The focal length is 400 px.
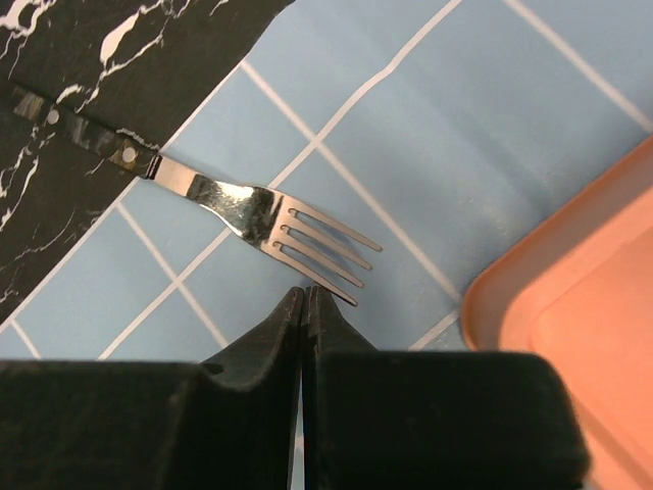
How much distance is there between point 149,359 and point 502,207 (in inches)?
6.24

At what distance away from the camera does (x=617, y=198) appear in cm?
10.3

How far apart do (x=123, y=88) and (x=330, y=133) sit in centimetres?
9.9

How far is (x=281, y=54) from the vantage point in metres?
0.157

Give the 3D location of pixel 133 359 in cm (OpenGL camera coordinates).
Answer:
(-8.8, -5.0, -18.1)

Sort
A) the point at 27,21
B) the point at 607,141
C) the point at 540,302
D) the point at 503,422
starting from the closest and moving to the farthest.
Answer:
the point at 503,422 < the point at 540,302 < the point at 607,141 < the point at 27,21

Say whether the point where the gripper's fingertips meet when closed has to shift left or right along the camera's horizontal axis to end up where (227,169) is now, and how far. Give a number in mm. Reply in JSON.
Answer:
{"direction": "left", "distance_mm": 33}

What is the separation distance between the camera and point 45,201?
18.8 cm

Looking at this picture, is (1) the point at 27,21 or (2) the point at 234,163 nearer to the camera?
(2) the point at 234,163

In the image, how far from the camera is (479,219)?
138 millimetres

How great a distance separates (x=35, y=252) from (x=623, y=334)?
0.786 feet

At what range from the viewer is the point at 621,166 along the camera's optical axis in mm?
123

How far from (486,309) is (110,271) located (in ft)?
0.511

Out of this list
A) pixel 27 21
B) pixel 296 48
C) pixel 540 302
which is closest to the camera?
pixel 540 302

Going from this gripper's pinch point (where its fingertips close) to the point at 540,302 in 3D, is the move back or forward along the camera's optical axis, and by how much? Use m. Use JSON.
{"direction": "back", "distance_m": 0.051}

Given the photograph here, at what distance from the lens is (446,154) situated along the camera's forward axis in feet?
0.461

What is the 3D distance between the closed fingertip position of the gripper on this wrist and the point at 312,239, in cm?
2.1

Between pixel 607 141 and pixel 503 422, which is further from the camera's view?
pixel 607 141

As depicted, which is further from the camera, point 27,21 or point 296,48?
point 27,21

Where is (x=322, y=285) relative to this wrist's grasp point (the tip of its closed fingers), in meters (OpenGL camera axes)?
(0.006, 0.003, -0.002)

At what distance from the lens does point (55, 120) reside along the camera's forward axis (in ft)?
0.610

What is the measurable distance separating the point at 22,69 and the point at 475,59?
0.679ft

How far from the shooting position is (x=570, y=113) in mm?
130

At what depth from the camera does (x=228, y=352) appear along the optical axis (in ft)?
0.275

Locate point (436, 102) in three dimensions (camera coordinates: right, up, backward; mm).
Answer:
(39, 52, -141)

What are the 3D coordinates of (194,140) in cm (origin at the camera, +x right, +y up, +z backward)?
(-5.5, 4.5, -16.7)
